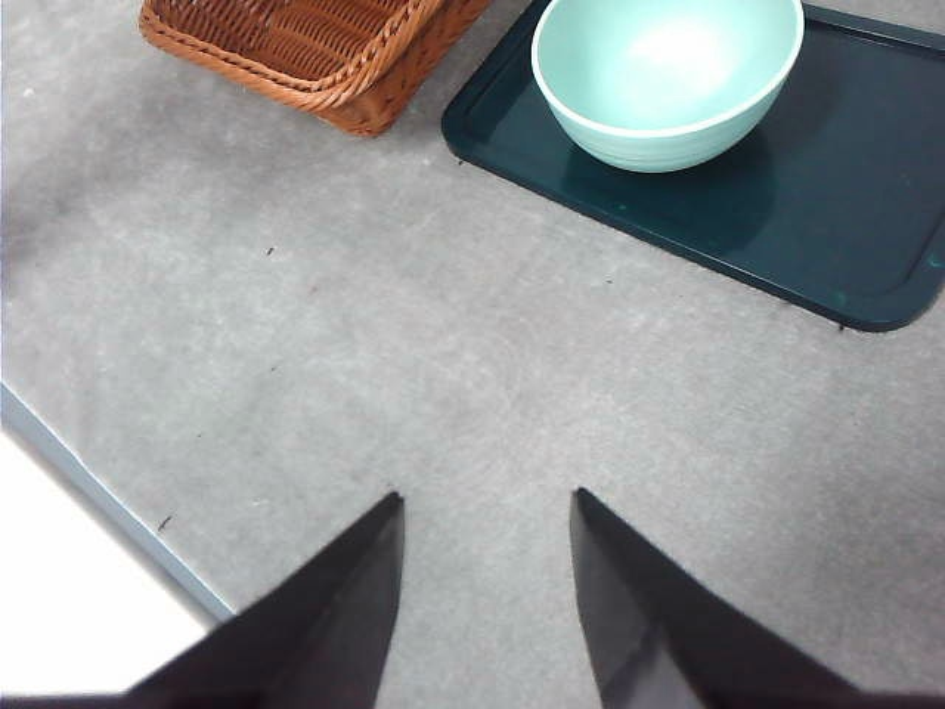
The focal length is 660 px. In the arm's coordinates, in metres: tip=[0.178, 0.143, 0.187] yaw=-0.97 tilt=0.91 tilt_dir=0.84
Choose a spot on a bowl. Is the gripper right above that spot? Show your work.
Bowl: at (654, 84)
Going straight down, the gripper lands at: (606, 623)
Offset right in the image ≈ 0.050 m
Offset up in the image ≈ 0.268 m
Image right, in the arm's axes = (cos(yaw), sin(yaw)) = (cos(-0.97), sin(-0.97)) = (0.565, -0.825)
Image up, in the arm's axes = (-sin(yaw), cos(yaw)) = (0.825, 0.565)
Move = offset right * image right + offset up * image up = 0.050 * (0.565, -0.825) + 0.268 * (0.825, 0.565) = (0.249, 0.110) m
New position = tip + move = (0.178, 0.143) + (0.249, 0.110) = (0.427, 0.253) m
Length of the move = sqrt(0.249^2 + 0.110^2) = 0.272 m
Lined up (within 0.02 m)? 0.272 >= 0.02, so no
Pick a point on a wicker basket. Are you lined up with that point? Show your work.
Wicker basket: at (346, 40)
Going straight down, the gripper lands at: (606, 623)
Offset right in the image ≈ -0.136 m
Offset up in the image ≈ 0.355 m
Image right, in the arm's axes = (cos(yaw), sin(yaw)) = (cos(-0.97), sin(-0.97)) = (0.565, -0.825)
Image up, in the arm's axes = (-sin(yaw), cos(yaw)) = (0.825, 0.565)
Move = offset right * image right + offset up * image up = -0.136 * (0.565, -0.825) + 0.355 * (0.825, 0.565) = (0.216, 0.313) m
New position = tip + move = (0.178, 0.143) + (0.216, 0.313) = (0.394, 0.456) m
Length of the move = sqrt(0.216^2 + 0.313^2) = 0.380 m
Lined up (within 0.02 m)? 0.380 >= 0.02, so no
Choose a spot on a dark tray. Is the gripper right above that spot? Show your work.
Dark tray: at (821, 210)
Going straight down, the gripper lands at: (606, 623)
Offset right in the image ≈ 0.115 m
Offset up in the image ≈ 0.175 m
Image right, in the arm's axes = (cos(yaw), sin(yaw)) = (cos(-0.97), sin(-0.97)) = (0.565, -0.825)
Image up, in the arm's axes = (-sin(yaw), cos(yaw)) = (0.825, 0.565)
Move = offset right * image right + offset up * image up = 0.115 * (0.565, -0.825) + 0.175 * (0.825, 0.565) = (0.209, 0.004) m
New position = tip + move = (0.178, 0.143) + (0.209, 0.004) = (0.387, 0.147) m
Length of the move = sqrt(0.209^2 + 0.004^2) = 0.209 m
Lined up (within 0.02 m)? 0.209 >= 0.02, so no
